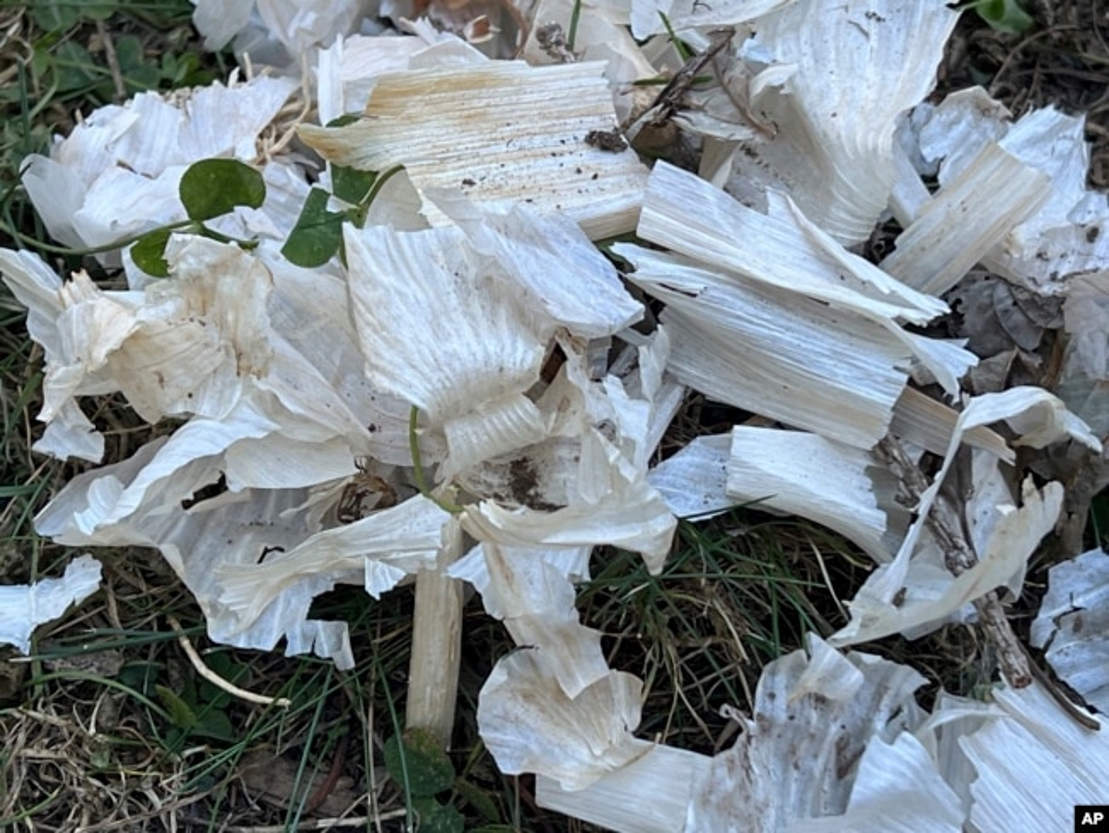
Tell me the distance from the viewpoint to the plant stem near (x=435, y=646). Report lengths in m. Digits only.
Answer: 0.43
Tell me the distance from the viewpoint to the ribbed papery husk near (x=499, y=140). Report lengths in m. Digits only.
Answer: 0.44
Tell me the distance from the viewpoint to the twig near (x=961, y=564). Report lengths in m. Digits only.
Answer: 0.43
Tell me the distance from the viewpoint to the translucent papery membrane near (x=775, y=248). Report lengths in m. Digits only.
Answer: 0.43
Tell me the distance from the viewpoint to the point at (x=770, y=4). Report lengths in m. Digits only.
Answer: 0.44
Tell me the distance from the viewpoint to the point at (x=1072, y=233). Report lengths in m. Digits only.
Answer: 0.45
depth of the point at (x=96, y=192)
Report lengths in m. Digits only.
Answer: 0.47
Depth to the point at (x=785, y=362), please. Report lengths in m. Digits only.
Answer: 0.43
